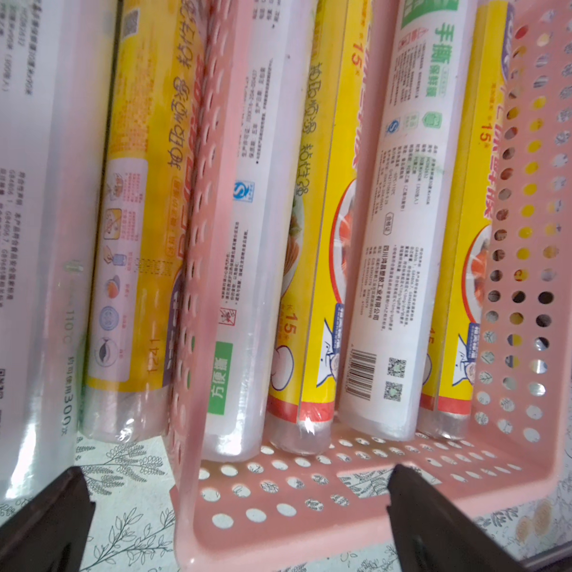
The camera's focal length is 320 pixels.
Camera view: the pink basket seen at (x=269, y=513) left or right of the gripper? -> right
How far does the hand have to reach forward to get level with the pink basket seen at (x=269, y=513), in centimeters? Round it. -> 2 centimeters
